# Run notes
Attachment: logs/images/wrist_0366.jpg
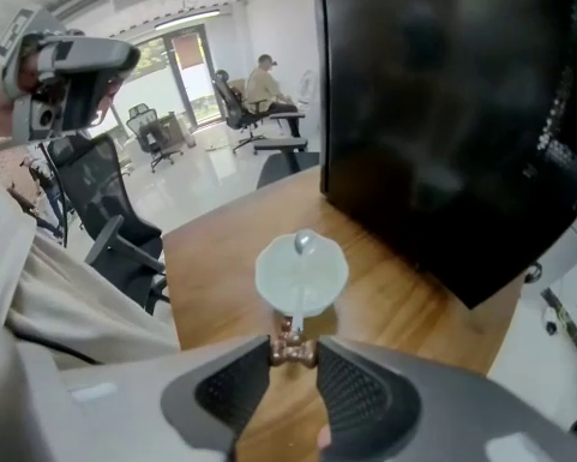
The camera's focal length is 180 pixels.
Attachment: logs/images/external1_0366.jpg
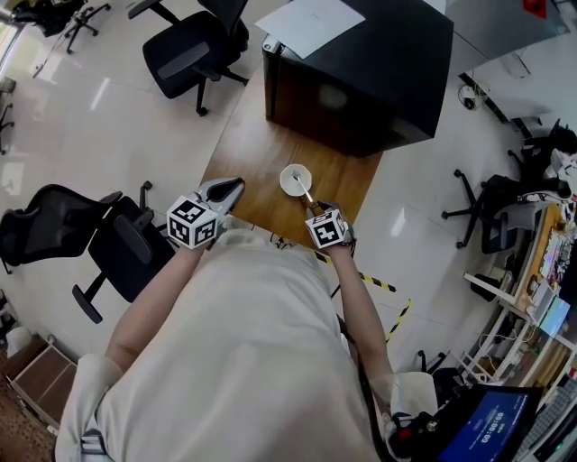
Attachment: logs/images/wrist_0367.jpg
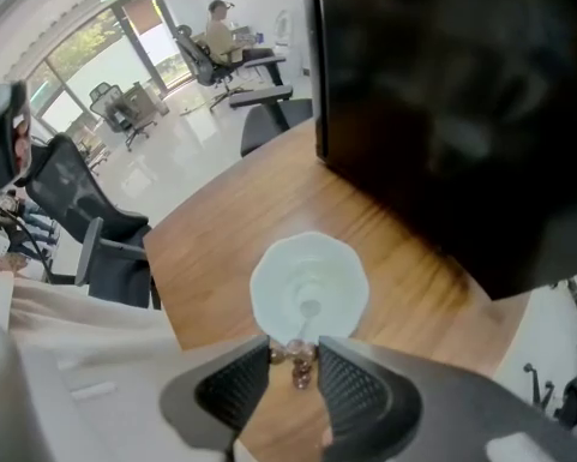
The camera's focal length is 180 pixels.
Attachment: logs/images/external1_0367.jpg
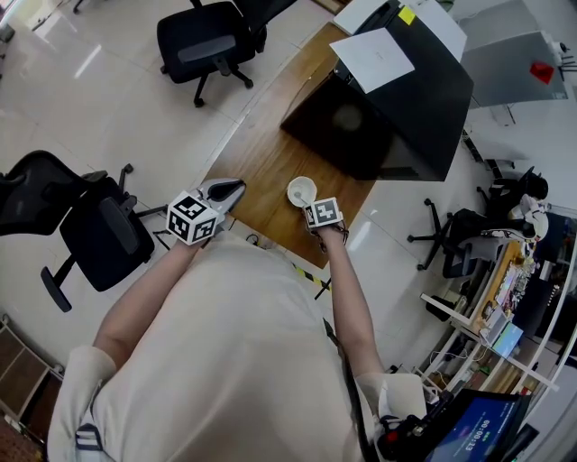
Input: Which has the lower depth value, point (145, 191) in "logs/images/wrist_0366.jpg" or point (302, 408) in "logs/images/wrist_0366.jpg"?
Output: point (302, 408) in "logs/images/wrist_0366.jpg"
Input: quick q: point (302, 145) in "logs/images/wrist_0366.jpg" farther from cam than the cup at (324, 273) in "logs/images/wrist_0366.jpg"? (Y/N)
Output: Y
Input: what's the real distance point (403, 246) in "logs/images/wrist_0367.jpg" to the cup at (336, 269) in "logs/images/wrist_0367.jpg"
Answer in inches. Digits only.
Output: 5.7
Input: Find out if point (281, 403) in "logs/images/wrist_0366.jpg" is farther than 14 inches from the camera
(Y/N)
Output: N
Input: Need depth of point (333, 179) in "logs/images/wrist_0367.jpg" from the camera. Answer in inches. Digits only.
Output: 12.4
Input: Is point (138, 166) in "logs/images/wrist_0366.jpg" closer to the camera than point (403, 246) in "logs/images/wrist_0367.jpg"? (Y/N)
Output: N
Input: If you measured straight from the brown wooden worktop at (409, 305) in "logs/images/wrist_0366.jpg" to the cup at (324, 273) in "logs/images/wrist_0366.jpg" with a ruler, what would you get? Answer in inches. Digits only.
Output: 6.2
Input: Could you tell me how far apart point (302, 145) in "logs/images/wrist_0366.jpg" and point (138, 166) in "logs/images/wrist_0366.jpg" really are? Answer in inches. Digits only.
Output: 167.7
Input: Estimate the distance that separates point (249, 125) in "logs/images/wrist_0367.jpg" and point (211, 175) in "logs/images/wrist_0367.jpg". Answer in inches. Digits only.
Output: 31.7
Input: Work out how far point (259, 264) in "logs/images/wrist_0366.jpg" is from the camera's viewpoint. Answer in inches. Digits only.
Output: 8.2
